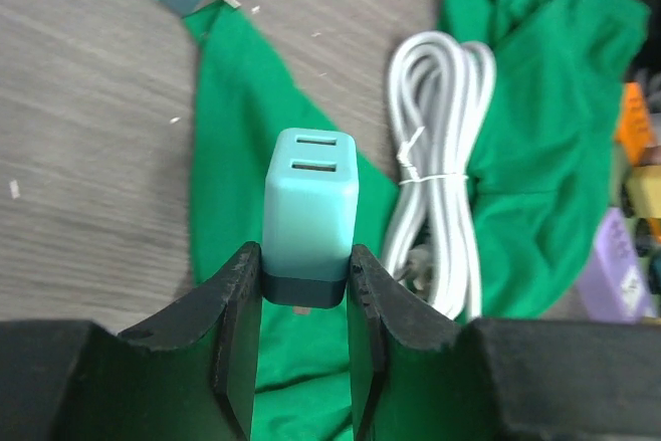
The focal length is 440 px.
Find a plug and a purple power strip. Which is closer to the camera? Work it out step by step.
Plug: pixel (312, 174), depth ≈ 11.4 cm
Purple power strip: pixel (611, 282), depth ≈ 35.3 cm
Compare the depths: 11.4 < 35.3
Answer: plug
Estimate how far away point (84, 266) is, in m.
0.175
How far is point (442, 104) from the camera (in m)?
0.241
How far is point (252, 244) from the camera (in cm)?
14.5
